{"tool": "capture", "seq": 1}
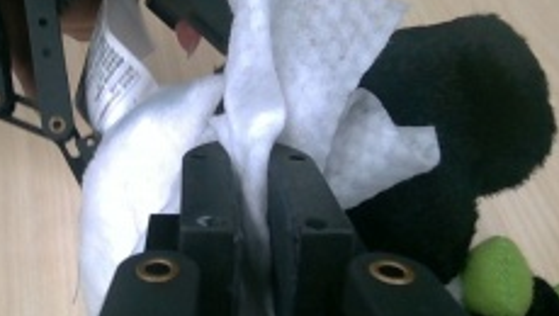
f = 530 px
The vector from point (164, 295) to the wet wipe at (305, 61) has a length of 2.7 inches.
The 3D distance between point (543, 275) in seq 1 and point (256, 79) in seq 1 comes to 9.5 inches.
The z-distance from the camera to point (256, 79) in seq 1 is 4.1 inches.
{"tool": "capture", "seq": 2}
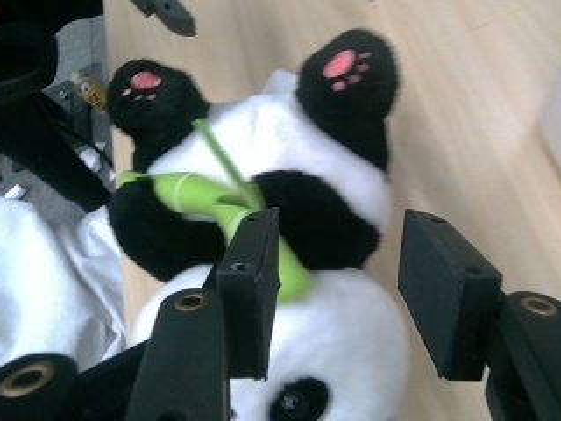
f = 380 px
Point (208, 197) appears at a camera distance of 7.0 inches.
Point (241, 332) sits 2.9 inches from the camera.
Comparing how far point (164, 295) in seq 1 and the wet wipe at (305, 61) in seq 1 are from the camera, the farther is the wet wipe at (305, 61) in seq 1.
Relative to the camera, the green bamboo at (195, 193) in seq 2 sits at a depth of 7.1 inches.
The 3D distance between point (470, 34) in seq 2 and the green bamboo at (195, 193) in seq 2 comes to 10.2 inches.
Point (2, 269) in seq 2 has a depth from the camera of 15.0 inches.
